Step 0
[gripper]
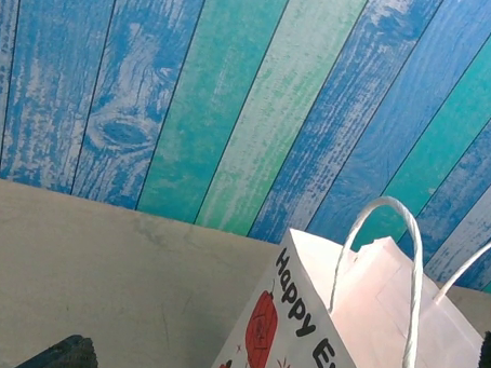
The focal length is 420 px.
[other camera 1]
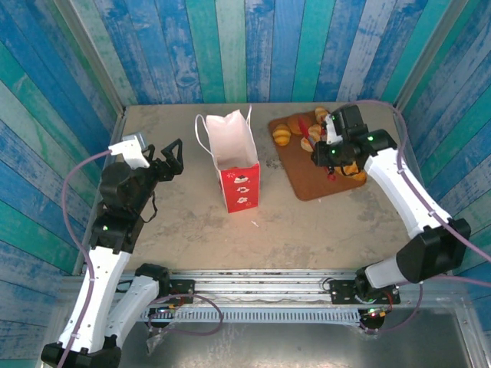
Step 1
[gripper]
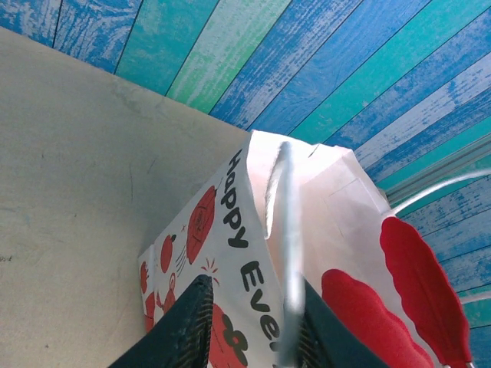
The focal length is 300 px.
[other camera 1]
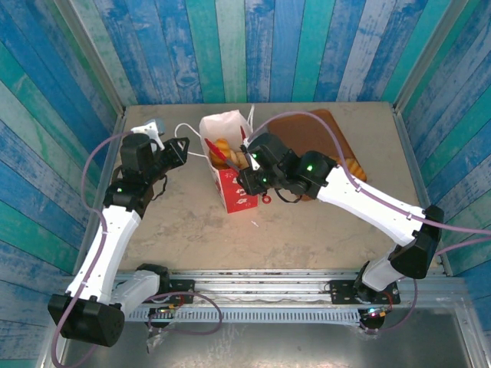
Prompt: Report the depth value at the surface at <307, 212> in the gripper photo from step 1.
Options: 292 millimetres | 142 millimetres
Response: 292 millimetres

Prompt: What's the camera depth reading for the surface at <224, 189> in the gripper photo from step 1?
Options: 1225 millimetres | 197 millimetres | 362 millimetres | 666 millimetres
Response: 197 millimetres

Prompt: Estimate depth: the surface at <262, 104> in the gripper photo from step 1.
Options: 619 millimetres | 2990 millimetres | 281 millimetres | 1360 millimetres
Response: 619 millimetres

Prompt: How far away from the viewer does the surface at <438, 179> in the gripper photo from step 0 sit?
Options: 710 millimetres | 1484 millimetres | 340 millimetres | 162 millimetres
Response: 710 millimetres

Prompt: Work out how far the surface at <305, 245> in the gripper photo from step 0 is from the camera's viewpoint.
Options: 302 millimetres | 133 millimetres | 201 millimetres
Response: 302 millimetres

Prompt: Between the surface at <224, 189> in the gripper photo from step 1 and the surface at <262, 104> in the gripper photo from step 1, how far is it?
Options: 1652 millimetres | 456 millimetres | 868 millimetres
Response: 456 millimetres

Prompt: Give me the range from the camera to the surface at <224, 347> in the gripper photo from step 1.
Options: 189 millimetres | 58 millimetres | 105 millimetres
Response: 189 millimetres

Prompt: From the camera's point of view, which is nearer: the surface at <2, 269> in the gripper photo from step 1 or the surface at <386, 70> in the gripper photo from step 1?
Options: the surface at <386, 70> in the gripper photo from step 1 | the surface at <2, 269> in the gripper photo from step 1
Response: the surface at <2, 269> in the gripper photo from step 1

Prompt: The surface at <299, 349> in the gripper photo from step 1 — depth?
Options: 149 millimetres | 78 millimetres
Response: 78 millimetres

